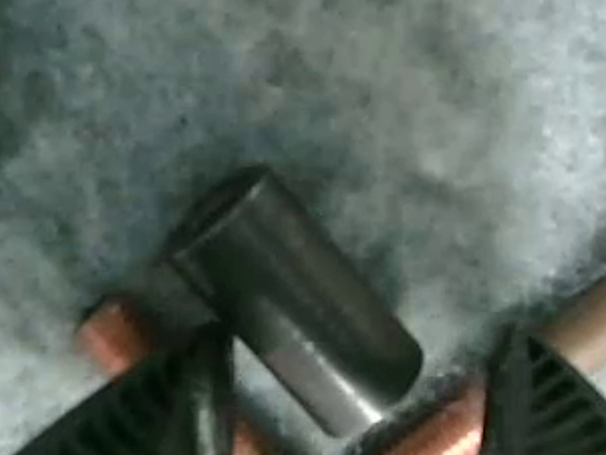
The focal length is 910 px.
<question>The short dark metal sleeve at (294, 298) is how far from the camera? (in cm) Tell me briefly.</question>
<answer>Maybe 11.9 centimetres.</answer>
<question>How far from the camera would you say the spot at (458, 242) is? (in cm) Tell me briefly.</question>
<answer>Looks like 13.4 centimetres.</answer>
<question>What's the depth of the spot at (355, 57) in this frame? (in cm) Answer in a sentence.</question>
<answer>I'd say 12.7 centimetres.</answer>
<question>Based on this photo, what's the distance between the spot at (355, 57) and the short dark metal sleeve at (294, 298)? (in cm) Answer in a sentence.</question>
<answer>My estimate is 3.5 centimetres.</answer>
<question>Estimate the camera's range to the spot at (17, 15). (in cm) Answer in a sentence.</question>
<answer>It's 11.5 centimetres away.</answer>
